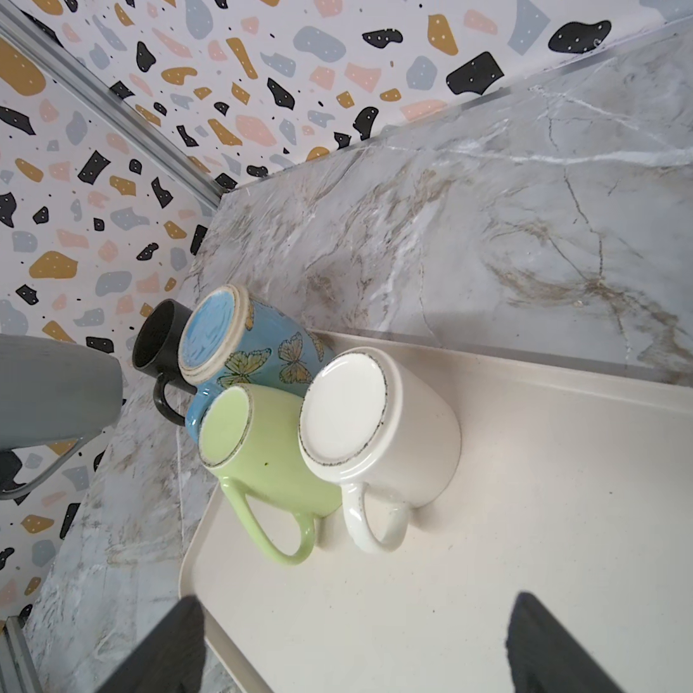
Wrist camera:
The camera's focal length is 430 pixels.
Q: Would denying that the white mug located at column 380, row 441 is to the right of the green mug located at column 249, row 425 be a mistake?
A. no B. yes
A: B.
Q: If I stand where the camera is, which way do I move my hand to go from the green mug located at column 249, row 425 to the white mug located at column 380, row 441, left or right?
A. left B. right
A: B.
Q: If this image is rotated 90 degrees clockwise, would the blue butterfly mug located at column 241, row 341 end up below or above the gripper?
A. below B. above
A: B.
